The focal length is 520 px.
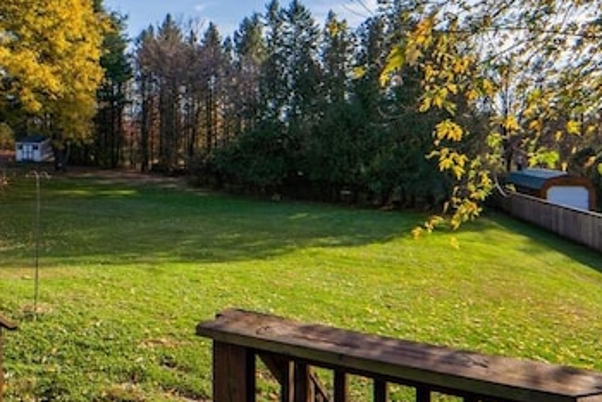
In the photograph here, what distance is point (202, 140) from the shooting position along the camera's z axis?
25856 millimetres

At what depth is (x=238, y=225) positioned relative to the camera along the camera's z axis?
1401 centimetres

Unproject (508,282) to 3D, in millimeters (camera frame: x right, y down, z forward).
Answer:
(3423, 1332, 9850)

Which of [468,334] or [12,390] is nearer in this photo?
[12,390]

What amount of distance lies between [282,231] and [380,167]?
6881 millimetres

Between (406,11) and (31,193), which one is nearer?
(406,11)

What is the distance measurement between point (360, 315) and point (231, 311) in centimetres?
539

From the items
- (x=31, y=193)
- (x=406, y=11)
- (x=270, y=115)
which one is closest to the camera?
(x=406, y=11)

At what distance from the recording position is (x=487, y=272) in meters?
10.5

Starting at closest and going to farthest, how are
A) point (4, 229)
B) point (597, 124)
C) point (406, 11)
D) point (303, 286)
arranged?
point (406, 11)
point (597, 124)
point (303, 286)
point (4, 229)

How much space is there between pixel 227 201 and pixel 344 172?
4.53 metres

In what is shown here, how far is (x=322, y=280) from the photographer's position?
8.78 m

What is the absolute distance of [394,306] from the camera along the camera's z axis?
763 centimetres

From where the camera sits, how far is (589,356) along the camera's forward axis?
250 inches

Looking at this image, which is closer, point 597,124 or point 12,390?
point 597,124

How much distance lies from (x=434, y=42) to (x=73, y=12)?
418 inches

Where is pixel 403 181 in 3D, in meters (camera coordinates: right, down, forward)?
(3.50, -0.78, 19.53)

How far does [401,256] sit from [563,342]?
471 cm

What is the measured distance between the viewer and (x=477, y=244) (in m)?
13.6

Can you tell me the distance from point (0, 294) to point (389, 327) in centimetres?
470

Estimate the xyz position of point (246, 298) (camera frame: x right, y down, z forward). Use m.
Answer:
(-0.78, 1.31, 7.30)

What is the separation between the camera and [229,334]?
64.4 inches

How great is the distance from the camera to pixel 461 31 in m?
2.59
